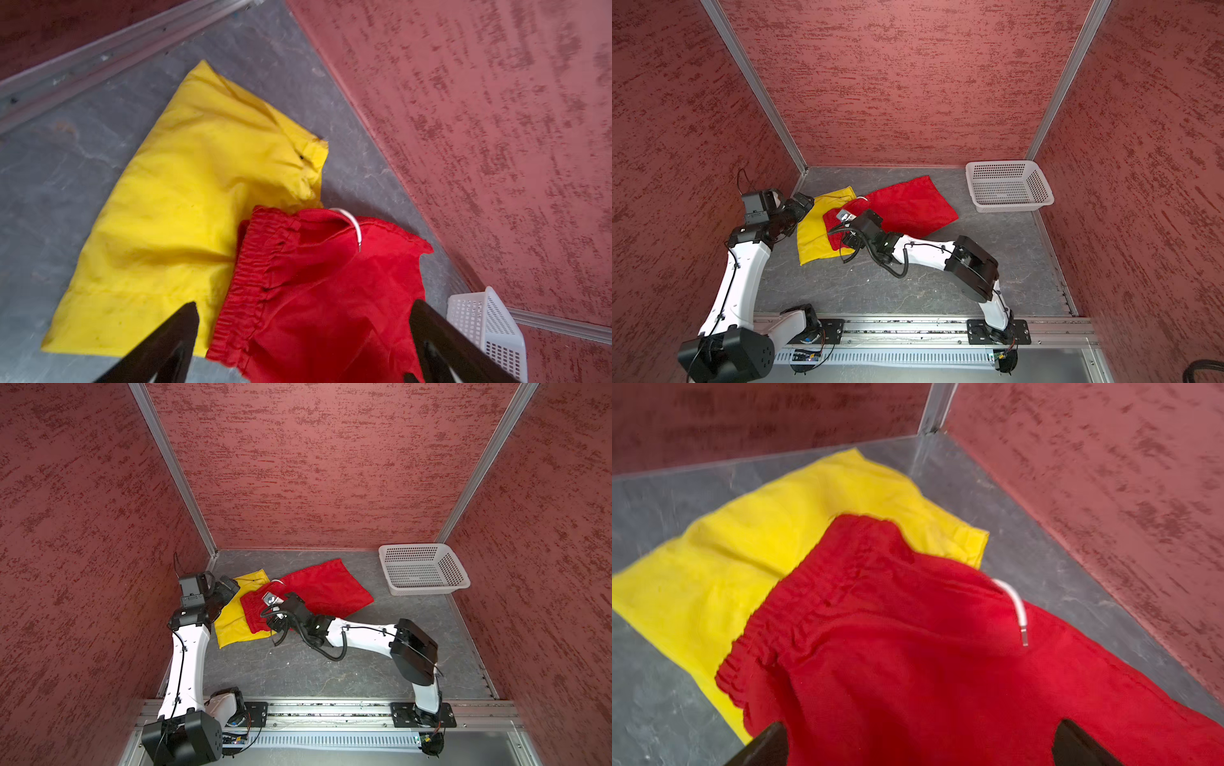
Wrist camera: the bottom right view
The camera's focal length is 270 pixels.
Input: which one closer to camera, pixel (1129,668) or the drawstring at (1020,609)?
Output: The closer one is the drawstring at (1020,609).
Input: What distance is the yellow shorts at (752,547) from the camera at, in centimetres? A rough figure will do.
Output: Maybe 27 cm.
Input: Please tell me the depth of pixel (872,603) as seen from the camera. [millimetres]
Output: 219 mm.
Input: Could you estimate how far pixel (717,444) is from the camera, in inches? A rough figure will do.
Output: Looks like 15 in.
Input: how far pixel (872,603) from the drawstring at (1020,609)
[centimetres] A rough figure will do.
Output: Roughly 14 cm in a straight line.
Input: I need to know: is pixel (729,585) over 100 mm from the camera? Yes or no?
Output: Yes.
